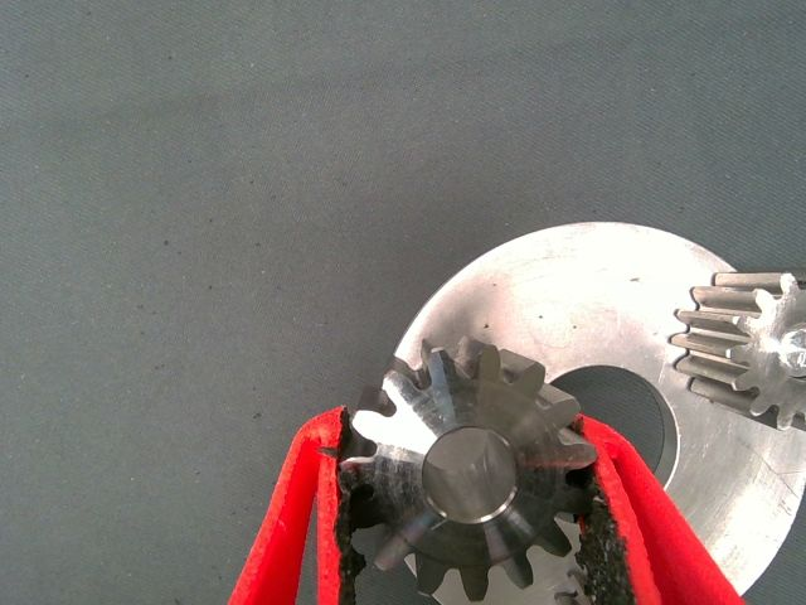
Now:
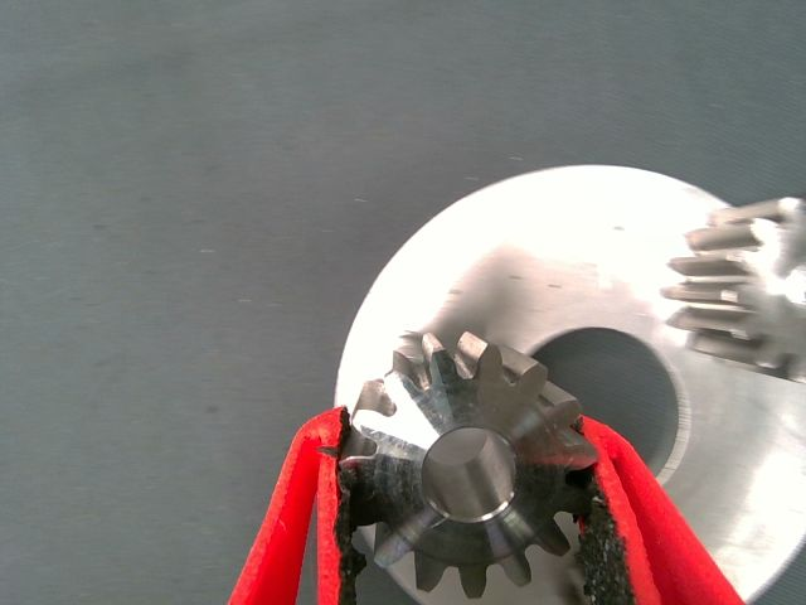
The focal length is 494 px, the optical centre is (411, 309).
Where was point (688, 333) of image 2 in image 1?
[688, 377]
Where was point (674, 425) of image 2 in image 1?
[668, 455]
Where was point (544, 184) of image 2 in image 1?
[574, 237]
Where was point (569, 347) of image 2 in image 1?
[583, 381]
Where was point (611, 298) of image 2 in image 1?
[624, 341]
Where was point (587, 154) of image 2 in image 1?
[611, 210]
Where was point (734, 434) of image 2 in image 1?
[721, 467]
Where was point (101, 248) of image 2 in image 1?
[167, 263]
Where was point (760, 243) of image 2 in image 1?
[758, 310]
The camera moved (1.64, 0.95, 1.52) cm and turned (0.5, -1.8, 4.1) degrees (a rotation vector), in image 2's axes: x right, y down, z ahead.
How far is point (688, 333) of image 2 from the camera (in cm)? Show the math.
In image 1: (688, 377)
Lens distortion: small
With the camera's turn undone = (688, 377) rotated by (-0.5, 1.8, -4.1) degrees = (714, 362)
Disparity in y = 362 - 333 = 29 px
Pixels from centre = 362 - 309 = 53 px
Depth = (focal length * move down - pixels from centre * move ahead) / disparity = (494 * 0.95 - 53 * 1.52) / 29 = (469.3 - 80.56) / 29 = 388.74 / 29 = 13.4 cm
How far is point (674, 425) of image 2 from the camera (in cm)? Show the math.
In image 1: (668, 455)
Lens distortion: small
With the camera's turn undone = (668, 455) rotated by (-0.5, 1.8, -4.1) degrees = (699, 443)
Disparity in x = 699 - 674 = 25 px
Pixels from centre = 699 - 411 = 288 px
Depth = (focal length * move right - pixels from centre * move ahead) / disparity = (494 * 1.64 - 288 * 1.52) / 25 = (810.16 - 437.76) / 25 = 372.4 / 25 = 14.9 cm
